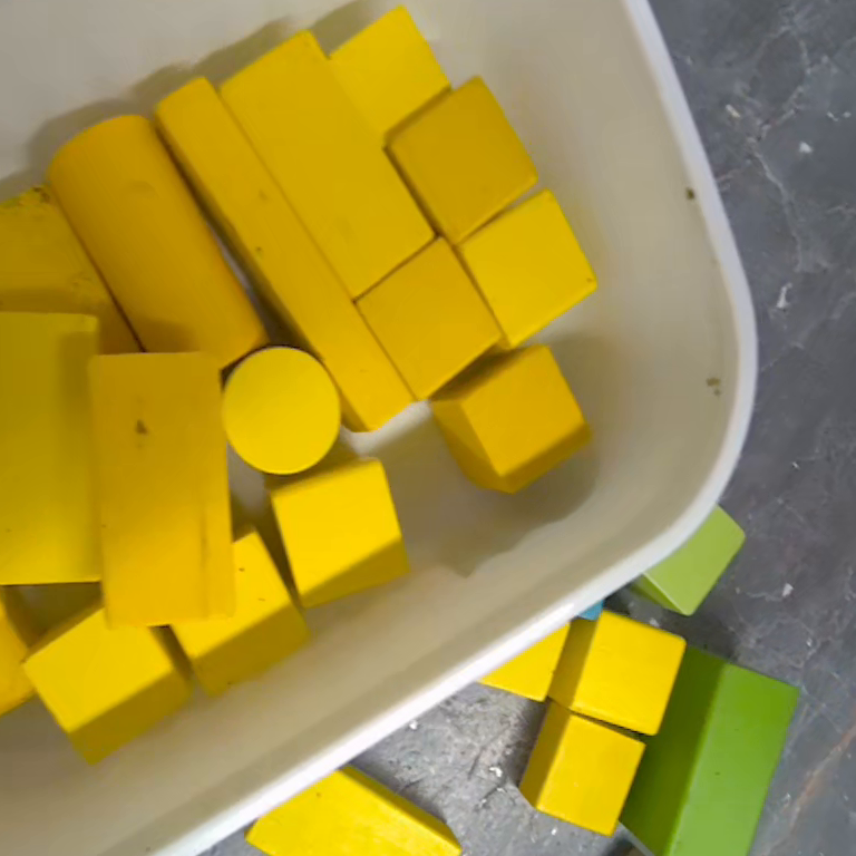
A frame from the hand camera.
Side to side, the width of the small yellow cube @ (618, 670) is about 0.034 m.
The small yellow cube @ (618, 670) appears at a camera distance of 0.218 m.
